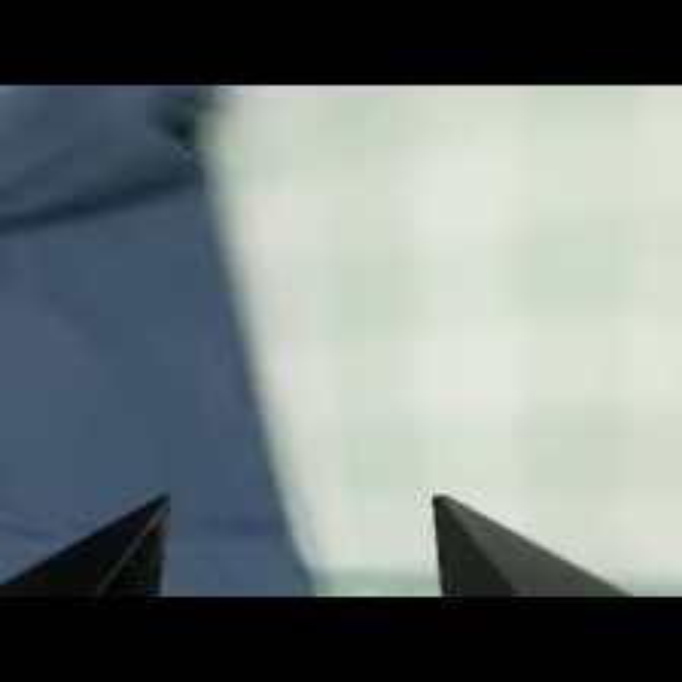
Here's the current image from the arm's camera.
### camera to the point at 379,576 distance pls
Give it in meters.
Approximately 0.350 meters

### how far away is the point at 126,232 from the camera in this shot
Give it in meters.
Approximately 0.358 meters

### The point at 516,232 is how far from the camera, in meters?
Approximately 0.273 meters

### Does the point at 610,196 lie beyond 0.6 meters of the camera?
No

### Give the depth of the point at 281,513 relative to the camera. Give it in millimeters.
Approximately 367 millimeters

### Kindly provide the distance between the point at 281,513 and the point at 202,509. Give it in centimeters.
Approximately 5.3 centimeters

